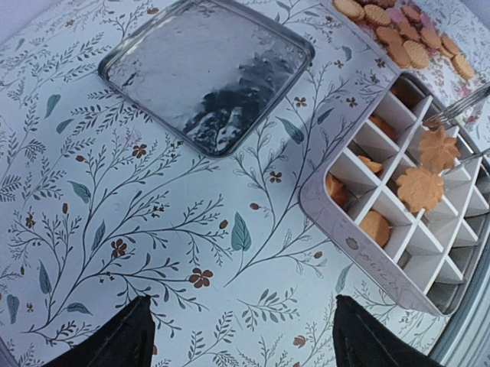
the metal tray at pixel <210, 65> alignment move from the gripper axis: left by 36 millimeters, then up by 86 millimeters
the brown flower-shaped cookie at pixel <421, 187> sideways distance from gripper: right by 148 millimeters
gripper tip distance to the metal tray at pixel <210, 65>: 240 millimeters
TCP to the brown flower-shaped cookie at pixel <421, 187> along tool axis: 101 millimeters
